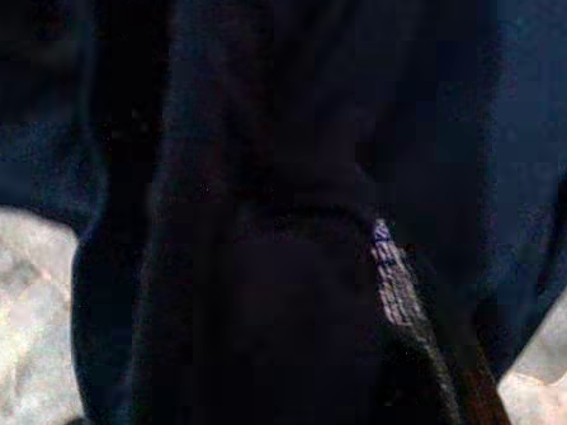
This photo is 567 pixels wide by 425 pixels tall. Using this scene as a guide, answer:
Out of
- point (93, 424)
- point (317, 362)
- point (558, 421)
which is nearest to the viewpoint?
point (317, 362)

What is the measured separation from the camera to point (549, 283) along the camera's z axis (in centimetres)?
12.3

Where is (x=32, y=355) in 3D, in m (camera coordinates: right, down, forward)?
(-0.354, 0.201, 0.733)

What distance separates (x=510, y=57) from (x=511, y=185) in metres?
0.026

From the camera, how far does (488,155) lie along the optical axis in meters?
0.104

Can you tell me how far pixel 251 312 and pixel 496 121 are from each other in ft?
0.215

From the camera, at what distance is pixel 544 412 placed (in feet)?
2.224

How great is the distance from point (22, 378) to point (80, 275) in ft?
2.346

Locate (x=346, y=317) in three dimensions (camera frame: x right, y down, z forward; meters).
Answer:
(0.008, 0.014, 0.069)

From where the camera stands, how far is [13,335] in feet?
2.447

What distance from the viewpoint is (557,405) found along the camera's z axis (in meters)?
0.681

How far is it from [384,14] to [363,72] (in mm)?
12

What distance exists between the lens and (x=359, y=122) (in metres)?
0.096

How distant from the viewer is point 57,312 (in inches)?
29.80

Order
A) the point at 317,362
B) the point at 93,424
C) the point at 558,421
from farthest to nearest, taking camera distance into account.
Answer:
1. the point at 558,421
2. the point at 93,424
3. the point at 317,362

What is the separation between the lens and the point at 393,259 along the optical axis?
77 mm

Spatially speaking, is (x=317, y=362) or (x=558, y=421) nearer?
(x=317, y=362)

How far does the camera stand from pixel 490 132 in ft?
0.338

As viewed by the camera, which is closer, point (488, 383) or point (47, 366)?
point (488, 383)

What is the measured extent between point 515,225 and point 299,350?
0.211ft

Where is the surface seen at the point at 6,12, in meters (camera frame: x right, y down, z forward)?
(-0.064, -0.046, 0.114)
